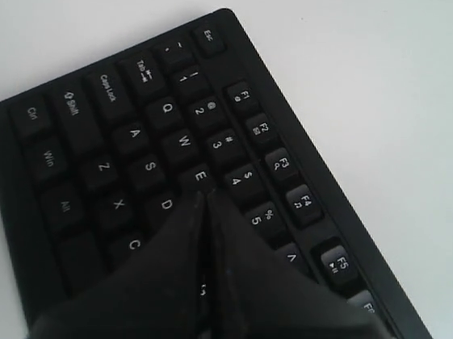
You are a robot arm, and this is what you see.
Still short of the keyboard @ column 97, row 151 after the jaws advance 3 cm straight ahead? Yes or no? yes
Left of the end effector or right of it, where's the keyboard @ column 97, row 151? left
